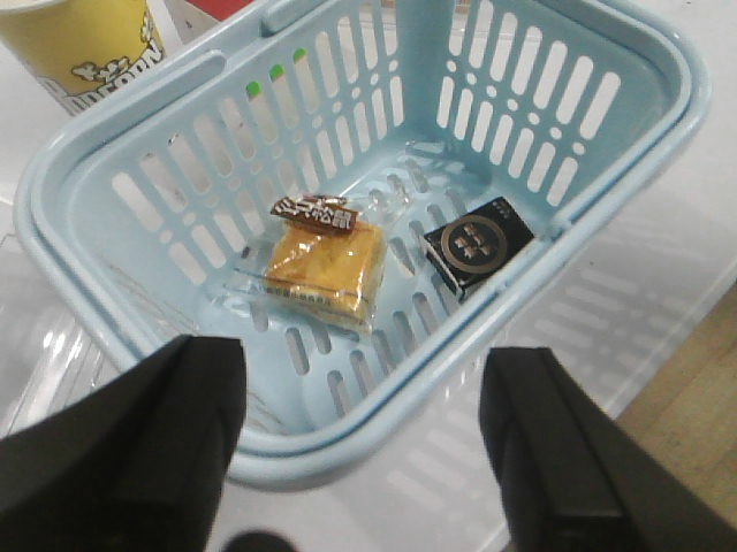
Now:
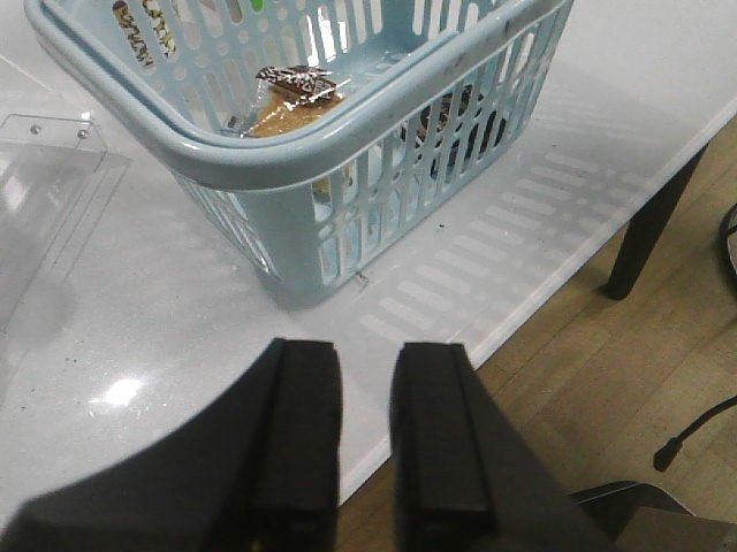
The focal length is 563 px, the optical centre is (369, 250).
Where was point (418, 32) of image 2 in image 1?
[443, 125]
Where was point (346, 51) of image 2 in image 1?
[364, 150]
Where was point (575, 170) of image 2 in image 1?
[613, 293]
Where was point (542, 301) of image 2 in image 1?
hidden
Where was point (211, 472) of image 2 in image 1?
on the gripper
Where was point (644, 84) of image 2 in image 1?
[687, 180]
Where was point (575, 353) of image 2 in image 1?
hidden
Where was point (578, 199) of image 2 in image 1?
[617, 330]
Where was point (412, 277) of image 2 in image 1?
[443, 428]
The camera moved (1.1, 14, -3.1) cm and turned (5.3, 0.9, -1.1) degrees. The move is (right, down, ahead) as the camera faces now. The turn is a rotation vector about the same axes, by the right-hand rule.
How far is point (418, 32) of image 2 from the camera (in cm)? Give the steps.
In image 1: (443, 125)
Lens distortion: small
With the camera's turn undone = (443, 125) rotated by (-5.3, -0.9, 1.1) degrees = (435, 180)
Shift in y = 180 - 32 = 148 px
Pixels from centre = 180 - 250 = -70 px
Depth = (focal length × move down - pixels from centre × move ahead) / shift = (563 × 14 - (-70) × (-3.1)) / 148 = (7882 - 217) / 148 = 7665 / 148 = 51.8 cm
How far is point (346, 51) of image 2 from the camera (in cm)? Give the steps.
In image 1: (364, 150)
Lens distortion: small
With the camera's turn undone = (364, 150) rotated by (-5.3, -0.9, 1.1) degrees = (357, 203)
Shift in y = 203 - 51 = 152 px
Pixels from centre = 203 - 250 = -47 px
Depth = (focal length × move down - pixels from centre × move ahead) / shift = (563 × 14 - (-47) × (-3.1)) / 152 = (7882 - 145.7) / 152 = 7736.3 / 152 = 50.9 cm
